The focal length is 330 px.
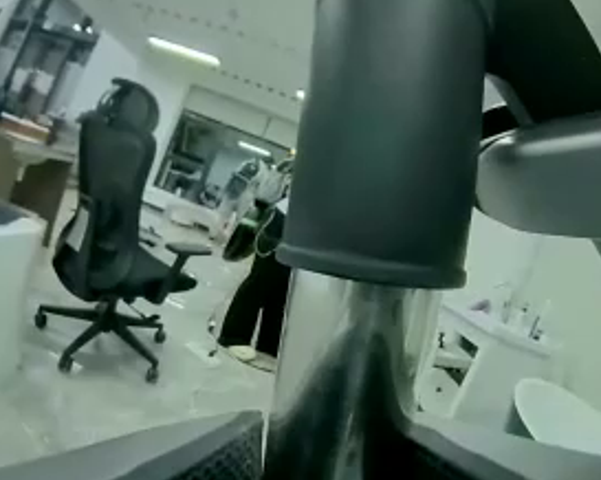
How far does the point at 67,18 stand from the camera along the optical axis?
3866mm

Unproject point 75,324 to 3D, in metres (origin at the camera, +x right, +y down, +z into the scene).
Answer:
(-1.120, 0.415, 1.464)

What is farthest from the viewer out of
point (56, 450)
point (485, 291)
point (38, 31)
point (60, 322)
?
point (38, 31)

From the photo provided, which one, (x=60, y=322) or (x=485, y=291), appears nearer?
(x=60, y=322)

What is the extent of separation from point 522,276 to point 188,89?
467.9 centimetres

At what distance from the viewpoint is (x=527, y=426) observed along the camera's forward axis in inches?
28.66

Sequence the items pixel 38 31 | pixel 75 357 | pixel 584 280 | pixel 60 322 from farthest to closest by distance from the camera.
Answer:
pixel 38 31, pixel 584 280, pixel 60 322, pixel 75 357

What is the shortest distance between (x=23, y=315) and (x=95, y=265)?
1.048 feet

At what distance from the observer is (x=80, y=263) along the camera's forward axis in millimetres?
1119

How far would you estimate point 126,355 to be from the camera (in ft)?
4.686

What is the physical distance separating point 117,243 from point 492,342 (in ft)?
5.575

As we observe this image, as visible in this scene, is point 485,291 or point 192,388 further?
point 485,291

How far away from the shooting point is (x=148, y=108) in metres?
1.086

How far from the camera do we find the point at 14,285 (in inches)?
34.58

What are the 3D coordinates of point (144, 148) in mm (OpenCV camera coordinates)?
(-534, -313, 1068)

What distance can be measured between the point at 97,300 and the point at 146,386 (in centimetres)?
41.7

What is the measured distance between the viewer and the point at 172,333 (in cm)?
182.8

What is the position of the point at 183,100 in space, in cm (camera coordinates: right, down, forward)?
(-168.0, -201.0, 448.3)

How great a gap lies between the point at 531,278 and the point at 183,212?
14.096ft

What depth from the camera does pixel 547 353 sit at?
1.420m

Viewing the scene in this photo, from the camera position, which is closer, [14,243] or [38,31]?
[14,243]

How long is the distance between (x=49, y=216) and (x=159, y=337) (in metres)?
1.343

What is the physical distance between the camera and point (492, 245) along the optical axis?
246.2 cm
